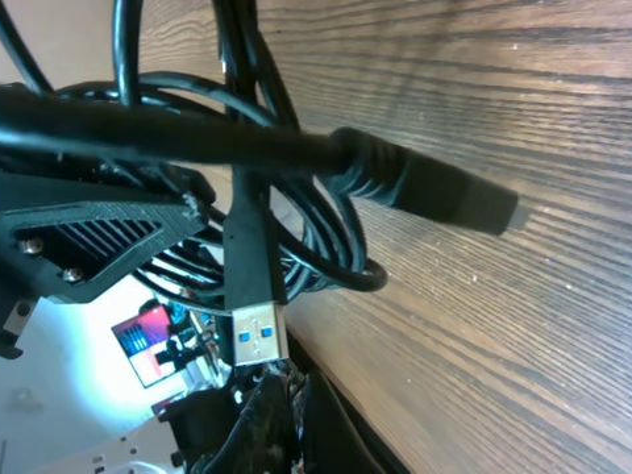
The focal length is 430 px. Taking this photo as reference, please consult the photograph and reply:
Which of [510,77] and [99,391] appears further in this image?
[99,391]

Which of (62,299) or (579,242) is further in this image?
(62,299)

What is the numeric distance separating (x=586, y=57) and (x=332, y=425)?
4.17 inches

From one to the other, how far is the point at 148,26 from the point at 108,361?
302.1cm

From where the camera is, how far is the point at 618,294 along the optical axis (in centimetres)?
12.5

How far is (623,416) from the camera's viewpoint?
0.142 meters

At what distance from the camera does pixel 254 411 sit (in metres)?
0.073

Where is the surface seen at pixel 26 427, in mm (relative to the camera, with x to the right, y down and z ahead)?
(-2040, 1343, 2933)

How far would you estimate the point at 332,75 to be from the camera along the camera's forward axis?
210 millimetres

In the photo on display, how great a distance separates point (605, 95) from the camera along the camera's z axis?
4.20 inches

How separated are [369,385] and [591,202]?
0.858 feet

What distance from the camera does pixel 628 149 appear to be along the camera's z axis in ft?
0.351

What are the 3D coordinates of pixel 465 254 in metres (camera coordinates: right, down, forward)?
(0.061, 0.007, 0.178)

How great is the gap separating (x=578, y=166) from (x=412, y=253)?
10.0 cm

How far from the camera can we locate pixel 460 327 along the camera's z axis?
0.664ft

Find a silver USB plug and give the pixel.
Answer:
(256, 333)

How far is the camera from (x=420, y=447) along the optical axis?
0.994ft

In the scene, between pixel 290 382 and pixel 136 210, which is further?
pixel 136 210
